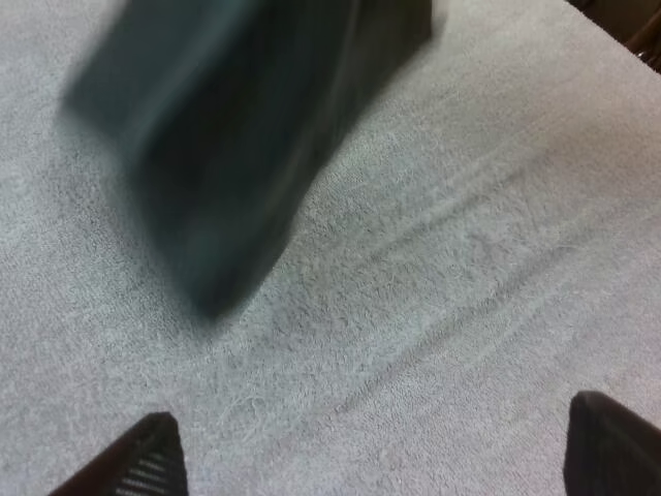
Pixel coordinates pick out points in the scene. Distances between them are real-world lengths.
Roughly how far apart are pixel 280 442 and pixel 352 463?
1.68 inches

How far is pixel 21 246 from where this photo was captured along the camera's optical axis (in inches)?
15.14

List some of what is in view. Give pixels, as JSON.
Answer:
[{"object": "hanging towel", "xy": [237, 135]}]

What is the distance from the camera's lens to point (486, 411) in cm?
39.0

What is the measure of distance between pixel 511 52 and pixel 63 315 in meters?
0.42

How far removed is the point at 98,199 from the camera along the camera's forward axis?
410 millimetres

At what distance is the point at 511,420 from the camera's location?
1.284ft

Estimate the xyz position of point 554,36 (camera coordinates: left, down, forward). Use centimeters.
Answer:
(-19.0, -20.1, 57.2)

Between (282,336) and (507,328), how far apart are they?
0.497ft

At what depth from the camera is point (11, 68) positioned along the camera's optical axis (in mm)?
448

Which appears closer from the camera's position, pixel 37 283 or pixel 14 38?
pixel 37 283

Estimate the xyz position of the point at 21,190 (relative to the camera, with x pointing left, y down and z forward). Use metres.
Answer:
(0.204, -0.043, 0.403)

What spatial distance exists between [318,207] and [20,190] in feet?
0.63

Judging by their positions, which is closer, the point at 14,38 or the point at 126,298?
the point at 126,298

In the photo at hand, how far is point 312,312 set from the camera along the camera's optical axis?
1.308ft

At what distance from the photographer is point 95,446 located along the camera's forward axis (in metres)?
0.34

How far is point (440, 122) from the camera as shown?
49.8 centimetres
